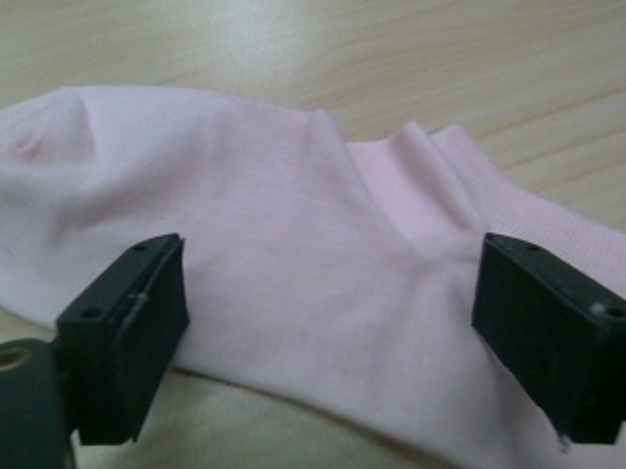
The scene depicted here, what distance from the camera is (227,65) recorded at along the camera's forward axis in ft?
0.453

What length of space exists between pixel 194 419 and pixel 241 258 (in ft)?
0.129

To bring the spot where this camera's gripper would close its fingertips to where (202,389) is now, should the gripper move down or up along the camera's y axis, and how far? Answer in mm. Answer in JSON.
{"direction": "down", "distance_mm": 29}

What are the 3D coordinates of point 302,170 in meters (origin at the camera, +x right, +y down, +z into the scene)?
(-0.003, -0.018, 0.123)

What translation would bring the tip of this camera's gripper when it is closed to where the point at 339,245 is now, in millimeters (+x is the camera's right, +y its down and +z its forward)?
(3, -4, 1)

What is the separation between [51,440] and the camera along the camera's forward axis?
0.149 ft

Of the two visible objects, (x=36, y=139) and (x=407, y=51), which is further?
(x=407, y=51)

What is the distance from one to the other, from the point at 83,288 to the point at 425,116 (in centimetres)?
11.1

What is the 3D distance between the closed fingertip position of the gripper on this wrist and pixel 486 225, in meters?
0.046

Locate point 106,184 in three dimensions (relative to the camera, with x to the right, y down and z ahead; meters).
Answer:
(-0.055, -0.013, 0.110)

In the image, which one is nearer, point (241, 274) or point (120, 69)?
point (241, 274)

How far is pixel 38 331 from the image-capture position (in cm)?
9.8

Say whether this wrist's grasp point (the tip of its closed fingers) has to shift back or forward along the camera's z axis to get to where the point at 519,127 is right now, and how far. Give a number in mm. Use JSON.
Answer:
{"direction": "forward", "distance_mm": 26}

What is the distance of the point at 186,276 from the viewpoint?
0.345ft

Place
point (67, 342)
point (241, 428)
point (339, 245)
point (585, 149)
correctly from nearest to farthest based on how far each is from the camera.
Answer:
1. point (67, 342)
2. point (241, 428)
3. point (339, 245)
4. point (585, 149)

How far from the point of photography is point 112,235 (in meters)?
0.108

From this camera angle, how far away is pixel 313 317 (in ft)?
0.342

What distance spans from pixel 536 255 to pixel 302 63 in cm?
9.7

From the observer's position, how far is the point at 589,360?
0.212 feet

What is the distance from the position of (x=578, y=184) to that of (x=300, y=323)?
9.5 centimetres

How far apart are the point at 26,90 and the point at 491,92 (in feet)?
0.493

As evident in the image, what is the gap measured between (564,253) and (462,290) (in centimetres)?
3.1

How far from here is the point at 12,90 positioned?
4.92 inches

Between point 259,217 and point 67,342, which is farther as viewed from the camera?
point 259,217

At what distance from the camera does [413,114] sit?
0.450ft

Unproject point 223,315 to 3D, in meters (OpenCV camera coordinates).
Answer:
(-0.022, 0.020, 0.102)

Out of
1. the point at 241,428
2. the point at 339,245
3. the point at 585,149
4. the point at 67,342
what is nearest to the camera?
the point at 67,342
